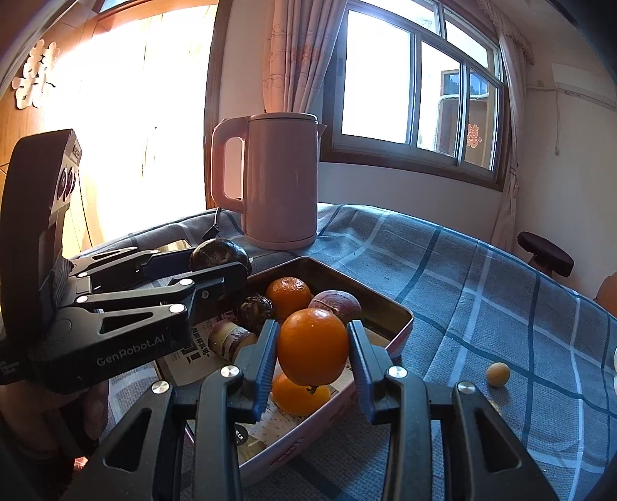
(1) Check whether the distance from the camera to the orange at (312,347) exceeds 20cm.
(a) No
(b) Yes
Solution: (a)
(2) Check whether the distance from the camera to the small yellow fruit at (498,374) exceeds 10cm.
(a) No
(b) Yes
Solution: (b)
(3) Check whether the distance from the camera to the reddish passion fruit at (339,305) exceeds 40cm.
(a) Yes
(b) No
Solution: (b)
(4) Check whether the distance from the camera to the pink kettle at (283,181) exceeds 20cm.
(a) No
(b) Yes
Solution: (b)
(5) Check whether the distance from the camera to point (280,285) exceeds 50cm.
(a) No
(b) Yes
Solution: (a)
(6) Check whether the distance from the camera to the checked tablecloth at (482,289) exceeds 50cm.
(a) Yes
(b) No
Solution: (b)
